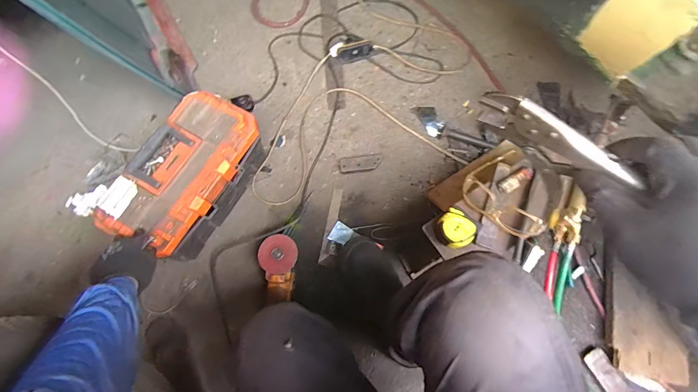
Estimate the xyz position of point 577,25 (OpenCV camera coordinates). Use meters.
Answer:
(0.366, -0.273, 0.567)

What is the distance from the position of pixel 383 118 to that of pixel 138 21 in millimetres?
767

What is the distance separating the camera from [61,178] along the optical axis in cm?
105.5

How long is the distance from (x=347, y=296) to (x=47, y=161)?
0.899m

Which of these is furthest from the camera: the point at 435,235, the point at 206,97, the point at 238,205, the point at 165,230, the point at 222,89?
the point at 222,89

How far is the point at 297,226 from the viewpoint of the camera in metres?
0.917

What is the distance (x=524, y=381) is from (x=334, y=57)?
101.6 centimetres

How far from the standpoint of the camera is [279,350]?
55.7 centimetres

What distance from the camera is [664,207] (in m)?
0.279

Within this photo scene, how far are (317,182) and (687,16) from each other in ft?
2.508

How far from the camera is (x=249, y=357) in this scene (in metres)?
0.557

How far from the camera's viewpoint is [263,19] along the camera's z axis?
3.804ft

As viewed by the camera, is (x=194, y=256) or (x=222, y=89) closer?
(x=194, y=256)

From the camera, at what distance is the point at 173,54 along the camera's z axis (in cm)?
102.3

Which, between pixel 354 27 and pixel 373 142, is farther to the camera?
pixel 354 27

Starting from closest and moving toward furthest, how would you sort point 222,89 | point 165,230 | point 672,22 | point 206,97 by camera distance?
point 672,22, point 165,230, point 206,97, point 222,89

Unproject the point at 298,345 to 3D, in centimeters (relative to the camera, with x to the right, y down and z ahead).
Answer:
(-8.0, 23.7, 56.1)

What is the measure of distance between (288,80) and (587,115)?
0.858 meters

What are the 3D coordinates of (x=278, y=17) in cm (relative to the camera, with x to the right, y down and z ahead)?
(-23.1, -58.8, 116.4)

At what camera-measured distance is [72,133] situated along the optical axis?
956 mm

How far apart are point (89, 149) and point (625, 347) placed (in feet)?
4.877

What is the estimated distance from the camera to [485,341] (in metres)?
0.331

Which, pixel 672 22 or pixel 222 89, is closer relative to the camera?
pixel 672 22
